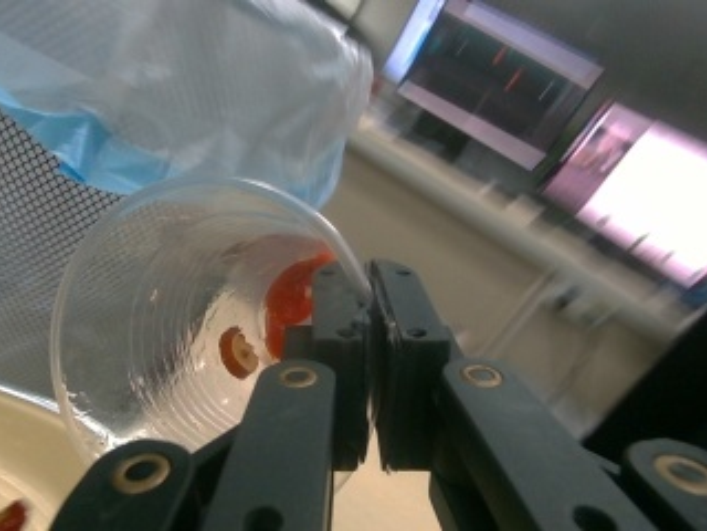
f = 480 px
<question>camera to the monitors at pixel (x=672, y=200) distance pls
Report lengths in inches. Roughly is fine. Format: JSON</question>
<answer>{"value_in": 68}</answer>
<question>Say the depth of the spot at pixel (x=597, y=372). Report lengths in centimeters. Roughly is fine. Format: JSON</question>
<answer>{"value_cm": 156}</answer>
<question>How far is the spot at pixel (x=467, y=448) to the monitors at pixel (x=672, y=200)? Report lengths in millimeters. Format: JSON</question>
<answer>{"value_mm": 1981}</answer>
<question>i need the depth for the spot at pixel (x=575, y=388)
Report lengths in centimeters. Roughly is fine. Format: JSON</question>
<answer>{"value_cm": 160}</answer>
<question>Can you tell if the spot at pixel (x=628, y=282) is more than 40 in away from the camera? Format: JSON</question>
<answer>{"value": true}</answer>
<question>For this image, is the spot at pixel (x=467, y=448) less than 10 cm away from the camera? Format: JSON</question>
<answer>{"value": true}</answer>
